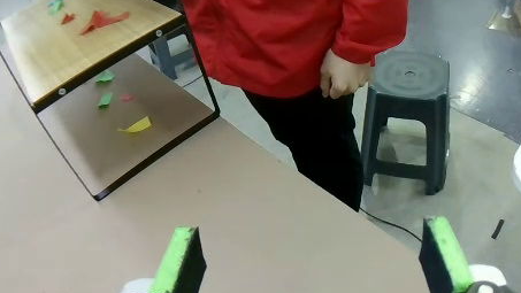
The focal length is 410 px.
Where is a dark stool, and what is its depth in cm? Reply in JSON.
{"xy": [407, 89], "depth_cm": 127.1}
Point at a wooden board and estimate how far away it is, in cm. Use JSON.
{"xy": [55, 58], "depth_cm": 45.0}
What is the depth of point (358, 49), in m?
0.598
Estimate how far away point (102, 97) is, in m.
0.662
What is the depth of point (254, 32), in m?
0.640
